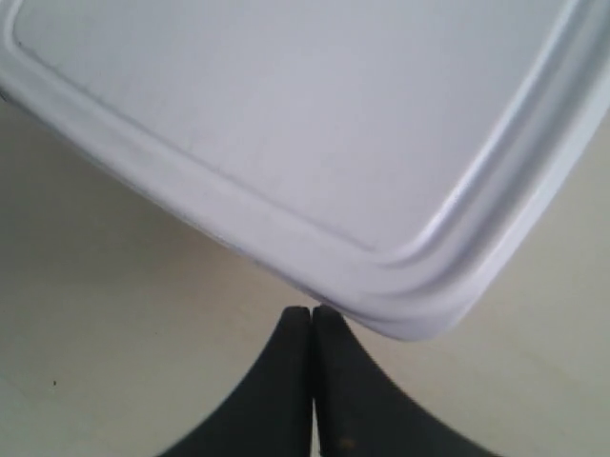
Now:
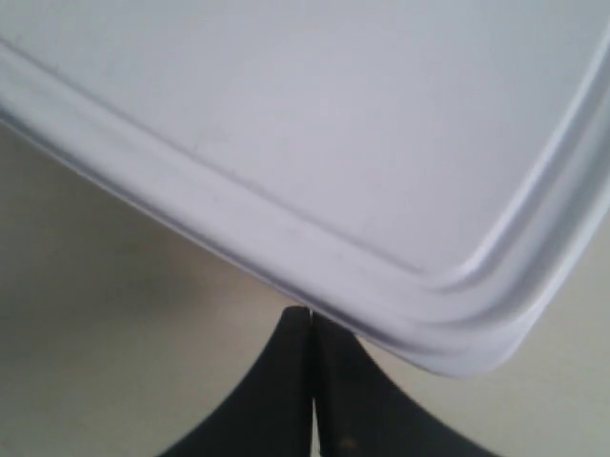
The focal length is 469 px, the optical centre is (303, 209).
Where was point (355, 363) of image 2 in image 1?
on the gripper
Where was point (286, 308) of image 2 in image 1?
on the gripper
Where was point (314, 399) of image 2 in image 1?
on the gripper
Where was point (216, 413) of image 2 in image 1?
on the gripper
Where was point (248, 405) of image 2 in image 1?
on the gripper
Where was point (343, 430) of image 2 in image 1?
on the gripper
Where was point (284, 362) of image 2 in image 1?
on the gripper
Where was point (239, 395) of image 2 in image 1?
on the gripper
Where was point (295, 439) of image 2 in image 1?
on the gripper
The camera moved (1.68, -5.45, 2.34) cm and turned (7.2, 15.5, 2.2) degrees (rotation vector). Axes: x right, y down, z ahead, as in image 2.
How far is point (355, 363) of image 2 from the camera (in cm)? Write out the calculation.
Match in image 1: it moves with the camera, so can't triangulate
Depth by eye ≈ 8.7 cm
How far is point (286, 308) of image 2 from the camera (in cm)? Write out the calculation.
Match in image 1: it moves with the camera, so can't triangulate
Depth by eye ≈ 11.4 cm
